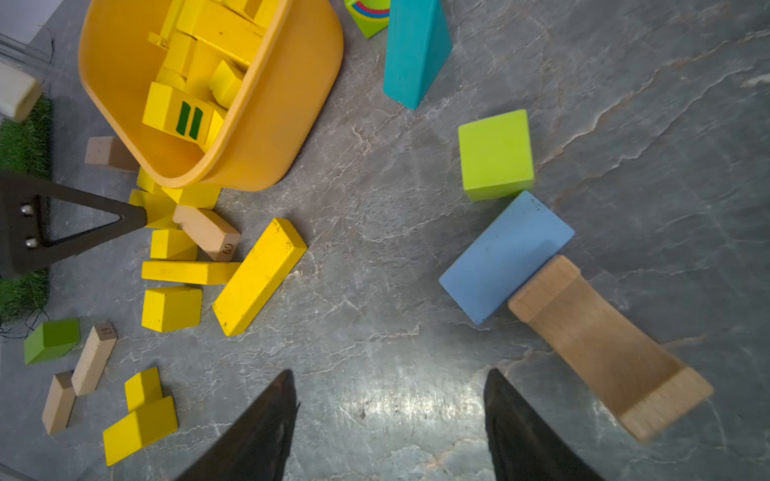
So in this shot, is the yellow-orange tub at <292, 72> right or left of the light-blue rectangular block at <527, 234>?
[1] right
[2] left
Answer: [2]
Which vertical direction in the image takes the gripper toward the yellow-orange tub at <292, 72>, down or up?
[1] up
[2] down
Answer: [1]
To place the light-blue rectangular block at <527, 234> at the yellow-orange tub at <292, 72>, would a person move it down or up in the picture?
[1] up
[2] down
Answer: [1]
